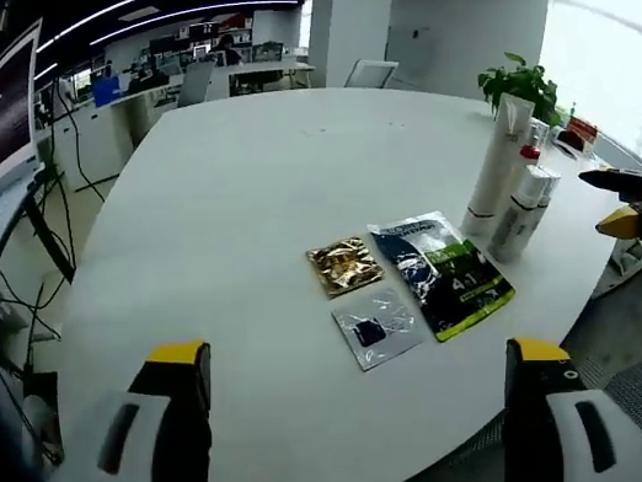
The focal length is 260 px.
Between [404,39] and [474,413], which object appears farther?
[404,39]

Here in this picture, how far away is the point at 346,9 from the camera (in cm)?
191.8

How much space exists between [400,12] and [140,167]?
3835mm

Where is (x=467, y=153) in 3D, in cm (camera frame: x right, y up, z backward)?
(34.5, 20.8, -52.0)

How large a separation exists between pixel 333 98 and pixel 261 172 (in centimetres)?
59.4

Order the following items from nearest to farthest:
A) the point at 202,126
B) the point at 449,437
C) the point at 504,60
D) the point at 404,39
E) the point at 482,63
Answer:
the point at 449,437 < the point at 202,126 < the point at 504,60 < the point at 482,63 < the point at 404,39

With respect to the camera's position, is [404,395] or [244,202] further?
[244,202]

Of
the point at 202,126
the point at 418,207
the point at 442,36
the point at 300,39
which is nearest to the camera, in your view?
the point at 418,207

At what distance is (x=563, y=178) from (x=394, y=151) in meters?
0.548

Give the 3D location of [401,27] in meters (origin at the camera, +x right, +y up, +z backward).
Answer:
(1.001, 2.910, -2.530)

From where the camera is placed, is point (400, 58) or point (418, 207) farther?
point (400, 58)

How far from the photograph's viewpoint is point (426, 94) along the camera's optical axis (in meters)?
1.104

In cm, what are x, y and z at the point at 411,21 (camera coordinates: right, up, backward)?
(108.4, 287.6, -234.1)

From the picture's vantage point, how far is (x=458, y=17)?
1776mm

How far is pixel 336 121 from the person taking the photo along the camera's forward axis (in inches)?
24.73

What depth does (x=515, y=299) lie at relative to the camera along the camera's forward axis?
0.225 m

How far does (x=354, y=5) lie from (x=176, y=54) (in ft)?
12.200

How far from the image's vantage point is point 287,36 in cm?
447.2

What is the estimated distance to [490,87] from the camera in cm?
77.0

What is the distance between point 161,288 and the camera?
0.240 metres

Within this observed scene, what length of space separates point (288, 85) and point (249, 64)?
67.4 centimetres

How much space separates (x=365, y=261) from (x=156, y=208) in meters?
0.320

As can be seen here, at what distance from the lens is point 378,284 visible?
250 millimetres
